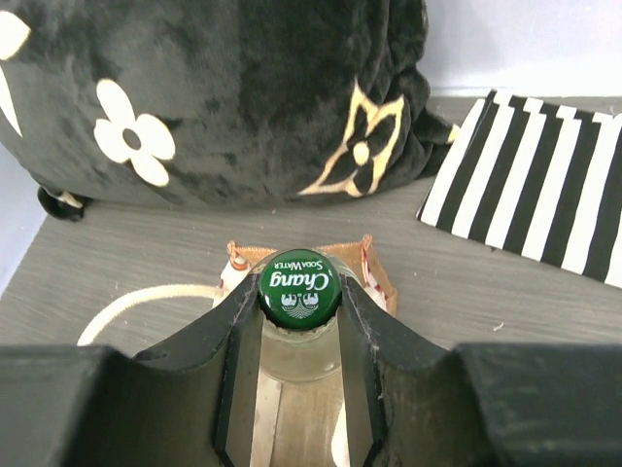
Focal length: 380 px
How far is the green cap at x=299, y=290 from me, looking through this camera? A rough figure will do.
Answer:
122 mm
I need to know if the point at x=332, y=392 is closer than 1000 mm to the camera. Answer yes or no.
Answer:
yes
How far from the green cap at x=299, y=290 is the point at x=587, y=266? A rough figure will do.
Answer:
383 mm
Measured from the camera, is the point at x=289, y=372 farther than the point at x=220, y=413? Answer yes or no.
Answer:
yes
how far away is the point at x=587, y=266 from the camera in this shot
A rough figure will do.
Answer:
379 mm
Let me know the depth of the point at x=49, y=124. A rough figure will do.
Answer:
441 mm
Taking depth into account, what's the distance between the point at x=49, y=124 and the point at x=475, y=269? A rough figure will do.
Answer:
516 mm
